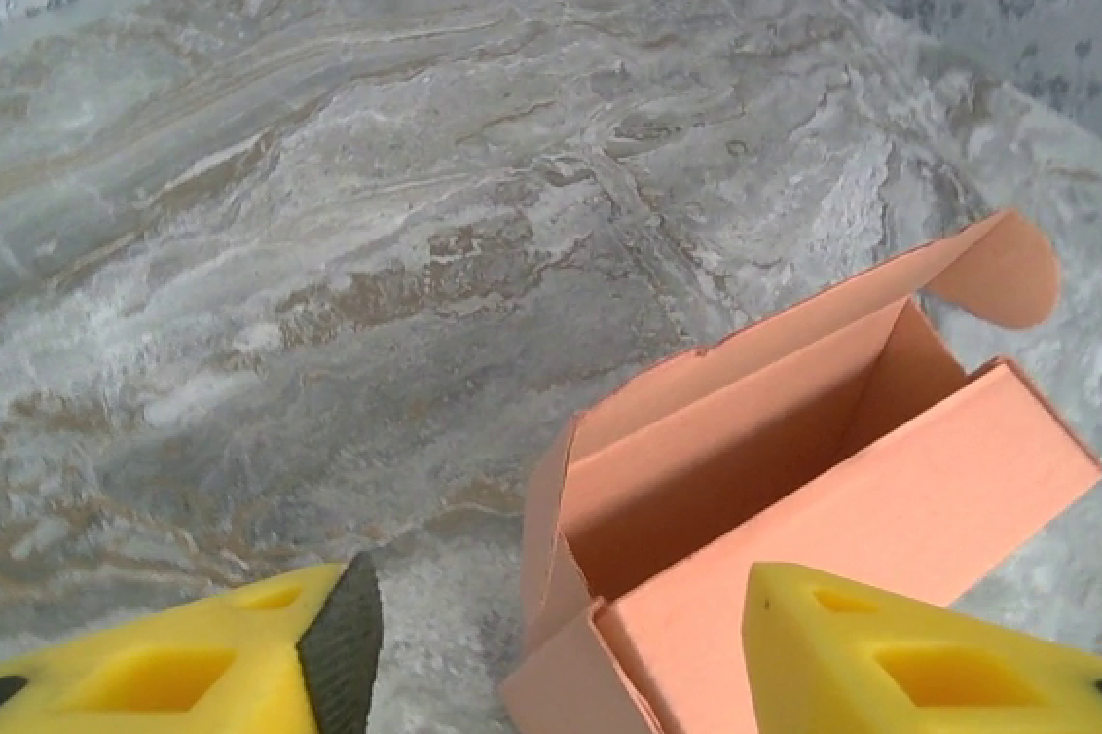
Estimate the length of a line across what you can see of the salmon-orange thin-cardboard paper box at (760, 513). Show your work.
Physical span: about 20.1 cm
Edge pixels: (514, 718), (1058, 267)
Span in the image = sqrt((1058 - 514)^2 + (718 - 267)^2) = 707 px
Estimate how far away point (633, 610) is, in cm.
15.6
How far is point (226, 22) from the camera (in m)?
0.383
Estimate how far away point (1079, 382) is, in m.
0.371
